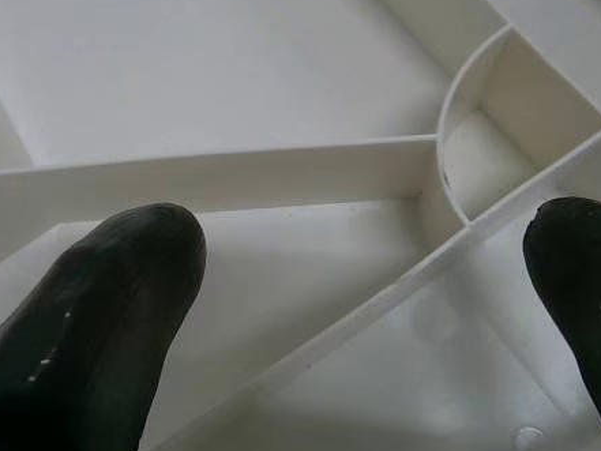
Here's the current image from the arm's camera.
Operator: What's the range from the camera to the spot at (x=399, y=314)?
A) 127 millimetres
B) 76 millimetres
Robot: A) 127 millimetres
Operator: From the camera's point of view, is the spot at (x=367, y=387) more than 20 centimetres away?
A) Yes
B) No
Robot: B) No
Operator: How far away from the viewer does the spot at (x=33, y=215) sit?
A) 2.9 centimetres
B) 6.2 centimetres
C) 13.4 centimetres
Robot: C) 13.4 centimetres
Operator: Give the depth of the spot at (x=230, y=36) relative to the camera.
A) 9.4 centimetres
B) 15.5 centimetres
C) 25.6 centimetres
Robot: B) 15.5 centimetres
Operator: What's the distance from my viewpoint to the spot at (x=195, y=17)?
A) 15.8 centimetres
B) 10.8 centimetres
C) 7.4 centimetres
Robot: A) 15.8 centimetres
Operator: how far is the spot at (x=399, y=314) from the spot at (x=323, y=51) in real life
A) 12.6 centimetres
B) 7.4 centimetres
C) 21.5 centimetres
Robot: B) 7.4 centimetres
